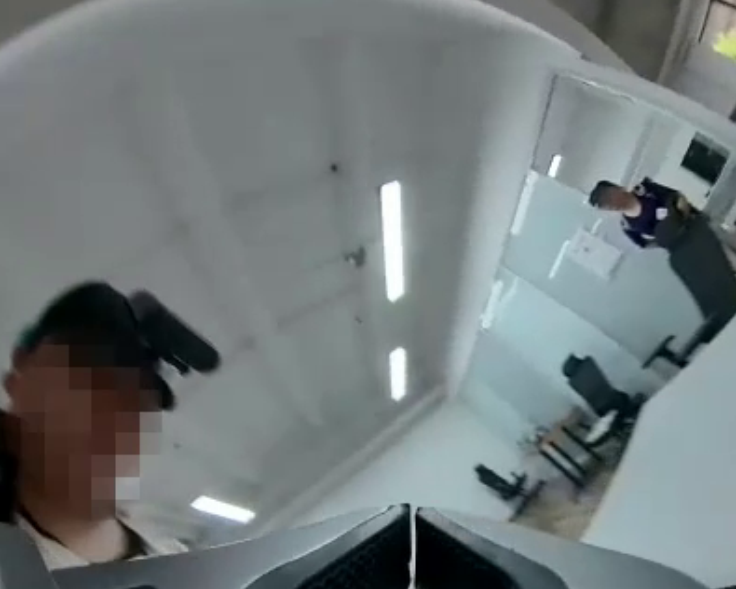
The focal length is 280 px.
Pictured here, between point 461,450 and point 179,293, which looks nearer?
point 179,293

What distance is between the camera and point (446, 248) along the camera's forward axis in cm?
387.9

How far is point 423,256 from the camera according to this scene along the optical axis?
4.101 meters

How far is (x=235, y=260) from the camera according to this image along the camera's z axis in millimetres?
2830

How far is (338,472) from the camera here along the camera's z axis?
442.1 cm

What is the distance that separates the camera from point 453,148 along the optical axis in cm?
307.3

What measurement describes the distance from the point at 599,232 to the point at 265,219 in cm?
310.8

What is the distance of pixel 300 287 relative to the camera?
343.1cm

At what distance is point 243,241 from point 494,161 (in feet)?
8.529

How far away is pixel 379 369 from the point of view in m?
4.987

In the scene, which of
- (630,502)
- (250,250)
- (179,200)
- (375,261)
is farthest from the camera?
(375,261)

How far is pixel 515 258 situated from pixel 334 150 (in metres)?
2.239

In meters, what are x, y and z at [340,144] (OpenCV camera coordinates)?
(-0.303, -1.515, 2.865)

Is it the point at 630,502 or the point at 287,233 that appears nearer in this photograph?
the point at 630,502

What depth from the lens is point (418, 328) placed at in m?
5.009

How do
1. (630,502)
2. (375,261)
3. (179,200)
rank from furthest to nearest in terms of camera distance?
(375,261), (179,200), (630,502)

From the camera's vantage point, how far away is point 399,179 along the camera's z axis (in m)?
3.387

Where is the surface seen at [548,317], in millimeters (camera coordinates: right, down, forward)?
(2098, 185, 2908)

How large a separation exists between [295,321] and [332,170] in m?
1.794

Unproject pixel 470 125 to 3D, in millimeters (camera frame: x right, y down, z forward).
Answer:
(989, -1814, 2780)

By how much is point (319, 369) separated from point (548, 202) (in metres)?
3.679

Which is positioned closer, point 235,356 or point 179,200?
point 179,200

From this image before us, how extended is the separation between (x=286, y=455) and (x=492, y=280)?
4555 millimetres
